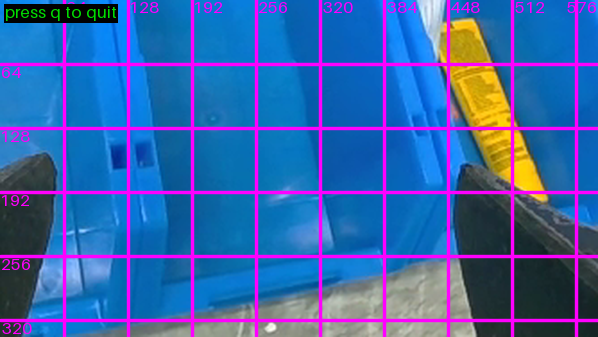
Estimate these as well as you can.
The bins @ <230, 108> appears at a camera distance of 44.5 centimeters.
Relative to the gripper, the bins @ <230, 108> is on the left.
